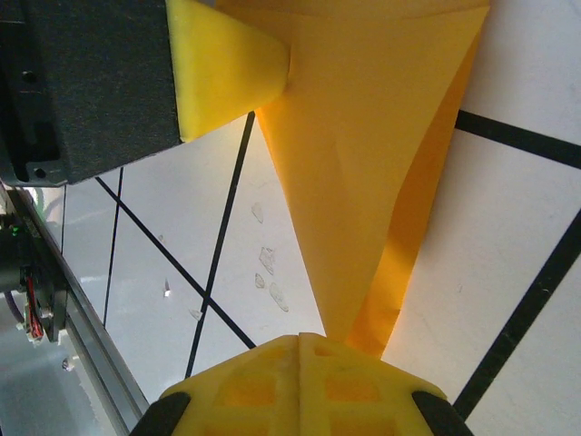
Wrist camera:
Prompt: The spot at (88, 412) or the spot at (578, 221), farther from camera?
Response: the spot at (88, 412)

Prompt: distance the spot at (578, 221) and the spot at (471, 382)
Response: 4.3cm

Prompt: I'm trying to figure out if the spot at (494, 246) or the spot at (152, 284) is closer to the camera. Which?
Response: the spot at (494, 246)

Prompt: Which of the spot at (247, 242) and the spot at (329, 281) is at the front, depth-wise?
Response: the spot at (329, 281)

Prompt: What is the direct line distance between the spot at (494, 246) and the spot at (329, 281)?
Response: 4.3cm

Prompt: Are the camera and the spot at (471, 382) separated by more than 17cm? Yes or no?
Response: no

Prompt: Give an estimate of the distance between the spot at (88, 412) and the spot at (247, 242).
Response: 26.0cm

